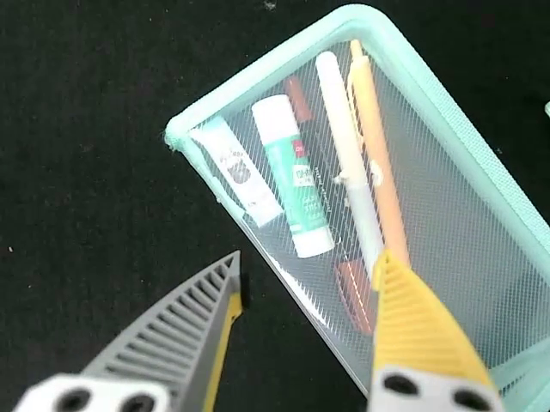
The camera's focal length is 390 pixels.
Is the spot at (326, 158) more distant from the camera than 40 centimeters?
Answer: no
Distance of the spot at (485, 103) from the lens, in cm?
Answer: 21.0 centimeters, roughly.
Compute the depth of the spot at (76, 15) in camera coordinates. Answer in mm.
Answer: About 211 millimeters.
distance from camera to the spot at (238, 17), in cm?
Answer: Maybe 21.0 centimeters.
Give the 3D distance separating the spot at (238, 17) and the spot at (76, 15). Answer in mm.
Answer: 87 millimeters or so.
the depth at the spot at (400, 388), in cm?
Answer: Its depth is about 6.5 centimeters.
